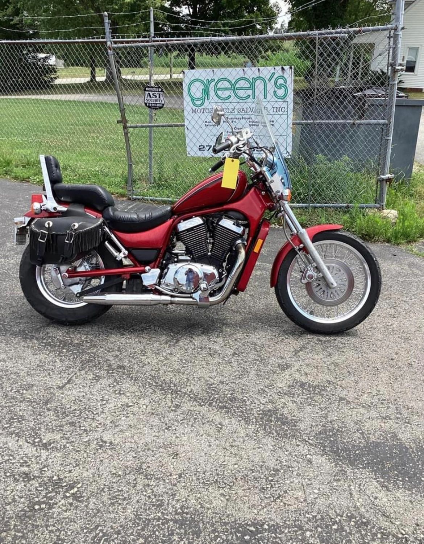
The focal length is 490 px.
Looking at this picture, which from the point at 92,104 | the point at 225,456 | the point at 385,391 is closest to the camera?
the point at 225,456

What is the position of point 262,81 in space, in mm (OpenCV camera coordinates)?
(596, -2228, 5762)

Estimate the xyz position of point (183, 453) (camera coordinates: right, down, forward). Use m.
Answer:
(-0.14, 0.91, 2.47)

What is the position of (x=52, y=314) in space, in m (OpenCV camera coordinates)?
(-1.19, 0.32, 3.66)

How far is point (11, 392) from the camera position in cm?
292

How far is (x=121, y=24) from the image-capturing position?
27.7 m

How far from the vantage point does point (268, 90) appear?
5785mm

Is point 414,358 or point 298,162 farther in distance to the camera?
point 298,162

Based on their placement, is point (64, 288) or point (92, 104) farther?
point (92, 104)

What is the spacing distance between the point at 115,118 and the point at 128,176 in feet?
24.3

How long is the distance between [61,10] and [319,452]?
34.6 m

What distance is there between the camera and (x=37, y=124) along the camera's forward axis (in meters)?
13.0

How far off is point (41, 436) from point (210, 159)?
16.9 feet

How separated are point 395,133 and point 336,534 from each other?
21.1ft

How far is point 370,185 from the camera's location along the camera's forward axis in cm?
632

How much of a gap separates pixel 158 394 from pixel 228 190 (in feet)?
4.66

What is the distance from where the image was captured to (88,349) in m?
3.42

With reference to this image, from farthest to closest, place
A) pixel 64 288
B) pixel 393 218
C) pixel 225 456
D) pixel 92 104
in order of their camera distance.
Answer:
pixel 92 104 > pixel 393 218 > pixel 64 288 > pixel 225 456

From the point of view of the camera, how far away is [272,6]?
3350 cm

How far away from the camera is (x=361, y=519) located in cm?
212

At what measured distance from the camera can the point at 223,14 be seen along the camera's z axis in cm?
3200

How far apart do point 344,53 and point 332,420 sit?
15.4 ft

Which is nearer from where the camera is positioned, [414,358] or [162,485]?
[162,485]
